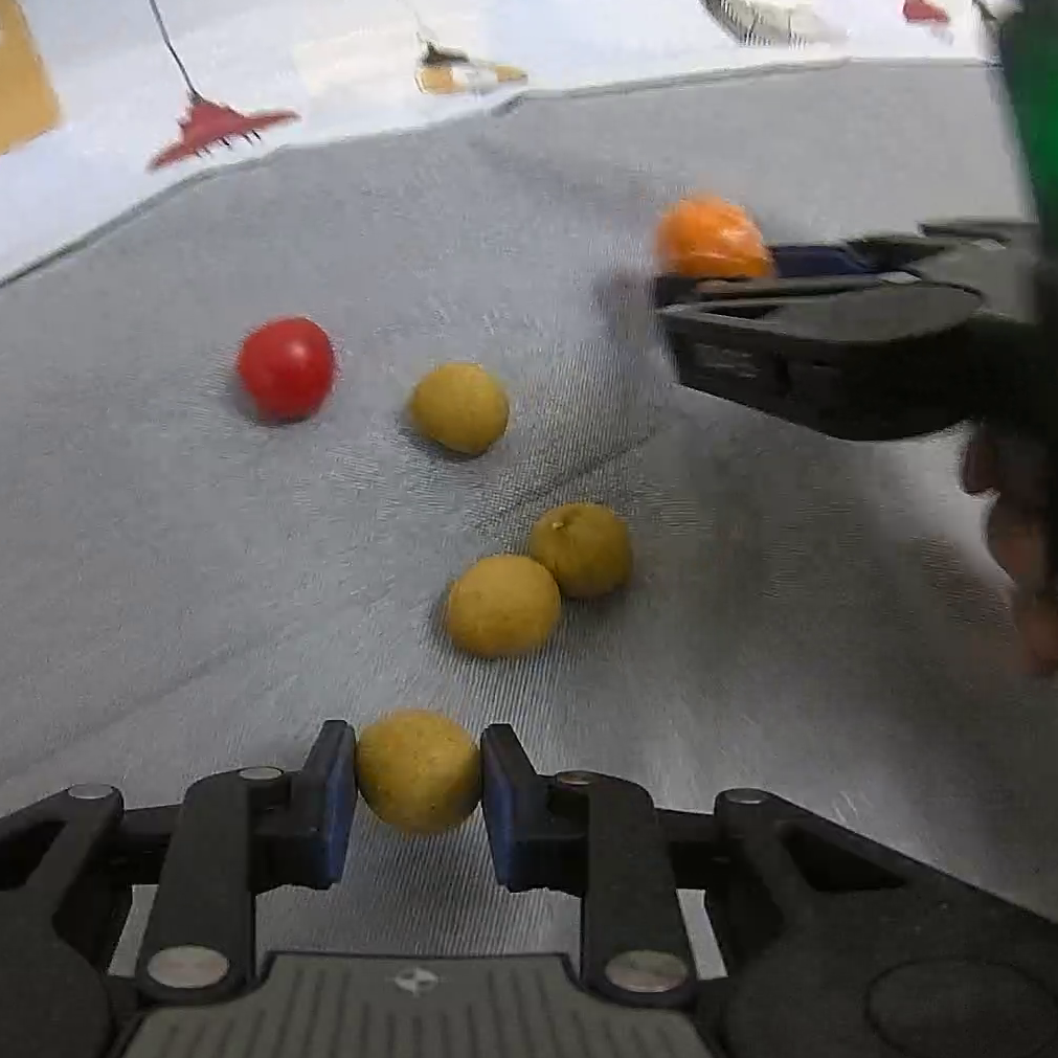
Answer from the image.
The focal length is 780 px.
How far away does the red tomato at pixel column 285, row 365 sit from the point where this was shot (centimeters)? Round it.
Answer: 22
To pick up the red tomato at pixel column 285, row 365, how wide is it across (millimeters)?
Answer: 29
